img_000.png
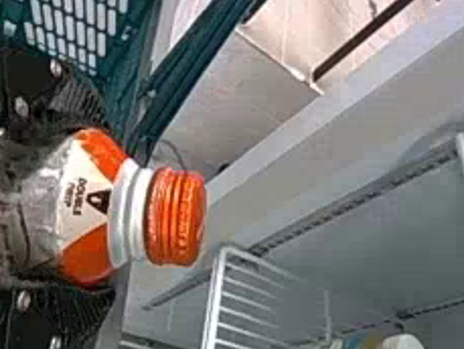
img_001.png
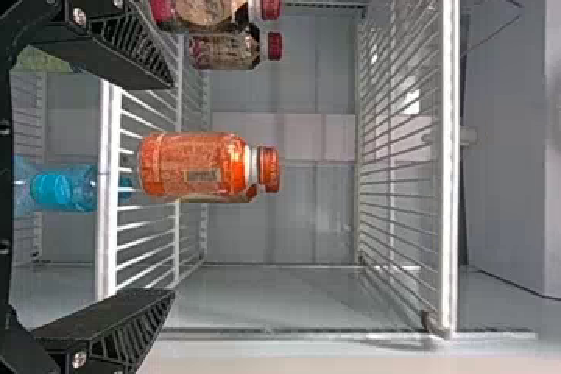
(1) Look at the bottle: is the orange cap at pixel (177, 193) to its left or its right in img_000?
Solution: right
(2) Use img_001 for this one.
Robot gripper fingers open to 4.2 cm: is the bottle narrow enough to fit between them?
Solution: No
